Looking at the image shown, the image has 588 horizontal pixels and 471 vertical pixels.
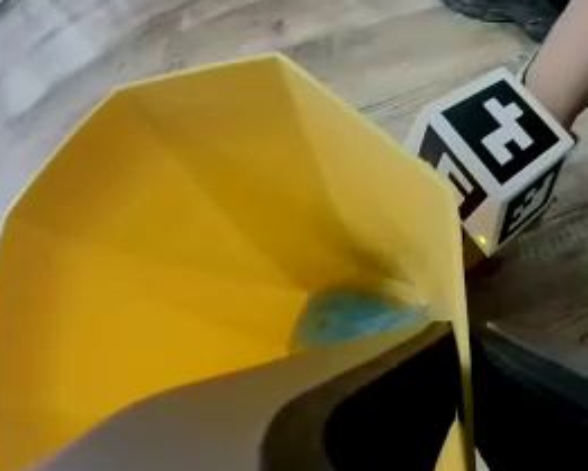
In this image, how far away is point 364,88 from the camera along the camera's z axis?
45.8cm

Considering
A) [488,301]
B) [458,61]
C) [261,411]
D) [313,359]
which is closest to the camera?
[261,411]

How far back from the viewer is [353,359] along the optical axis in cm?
8.3

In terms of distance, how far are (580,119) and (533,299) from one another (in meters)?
0.24

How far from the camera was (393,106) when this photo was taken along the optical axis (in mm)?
427

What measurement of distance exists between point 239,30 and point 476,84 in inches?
24.06

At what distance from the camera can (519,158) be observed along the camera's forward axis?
0.14 m

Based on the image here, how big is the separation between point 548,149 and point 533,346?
0.399 ft

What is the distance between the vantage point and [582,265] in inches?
10.59

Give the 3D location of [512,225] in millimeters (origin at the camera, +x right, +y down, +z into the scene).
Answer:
(130, -2, 177)

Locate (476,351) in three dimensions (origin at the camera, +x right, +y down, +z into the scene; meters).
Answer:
(0.049, 0.036, 0.089)

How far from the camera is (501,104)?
0.485 feet

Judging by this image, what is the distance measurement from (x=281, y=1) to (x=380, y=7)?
22.4 centimetres

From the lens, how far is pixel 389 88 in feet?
1.44

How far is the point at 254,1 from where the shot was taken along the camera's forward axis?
65.1 centimetres

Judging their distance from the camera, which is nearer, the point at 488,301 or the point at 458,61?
the point at 488,301

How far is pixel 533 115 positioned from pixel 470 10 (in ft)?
1.34

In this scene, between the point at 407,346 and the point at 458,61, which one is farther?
the point at 458,61

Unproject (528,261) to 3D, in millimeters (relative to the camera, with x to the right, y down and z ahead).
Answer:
(237, 38, 300)

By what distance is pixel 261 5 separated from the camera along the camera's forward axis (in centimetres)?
63.4

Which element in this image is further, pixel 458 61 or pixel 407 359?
pixel 458 61

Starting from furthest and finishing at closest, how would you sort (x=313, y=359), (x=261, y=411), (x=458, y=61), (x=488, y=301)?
1. (x=458, y=61)
2. (x=488, y=301)
3. (x=313, y=359)
4. (x=261, y=411)

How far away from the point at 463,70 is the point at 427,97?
7.2 cm
